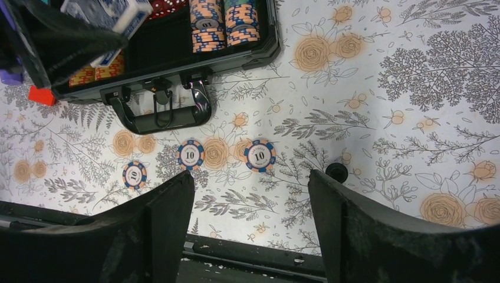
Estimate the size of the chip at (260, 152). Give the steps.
True size ≈ 4.0 cm
Edge pixels: (260, 139), (260, 172)
Size in pixels = 172 - 139 = 33 px
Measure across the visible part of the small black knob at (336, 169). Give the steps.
True size ≈ 2.3 cm
Edge pixels: (329, 165), (347, 177)
Size in pixels = sqrt((347 - 329)^2 + (177 - 165)^2) = 22 px
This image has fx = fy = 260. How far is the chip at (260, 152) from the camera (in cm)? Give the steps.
Distance from the camera = focal length * true size / size in pixels = 260 * 4.0 / 33 = 31.5 cm
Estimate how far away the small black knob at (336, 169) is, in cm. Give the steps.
Distance from the camera = focal length * true size / size in pixels = 260 * 2.3 / 22 = 27.2 cm
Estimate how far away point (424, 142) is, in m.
0.26
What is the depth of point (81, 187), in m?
0.39
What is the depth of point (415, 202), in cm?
26.2
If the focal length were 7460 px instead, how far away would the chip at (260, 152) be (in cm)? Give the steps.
Distance from the camera = focal length * true size / size in pixels = 7460 * 4.0 / 33 = 904.2 cm
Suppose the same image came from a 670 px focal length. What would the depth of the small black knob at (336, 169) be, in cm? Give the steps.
Distance from the camera = focal length * true size / size in pixels = 670 * 2.3 / 22 = 70.0 cm
